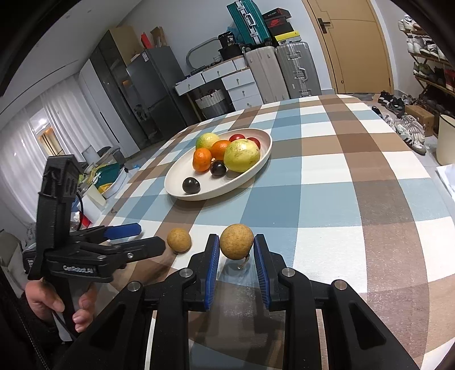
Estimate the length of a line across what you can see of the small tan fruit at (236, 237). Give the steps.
Actual span: about 2.7 cm
Opposite edges: (236, 223), (236, 259)
Apparent span = 259 - 223 = 36 px
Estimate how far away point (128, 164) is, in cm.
173.6
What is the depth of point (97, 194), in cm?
66.0
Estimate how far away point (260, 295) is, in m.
0.128
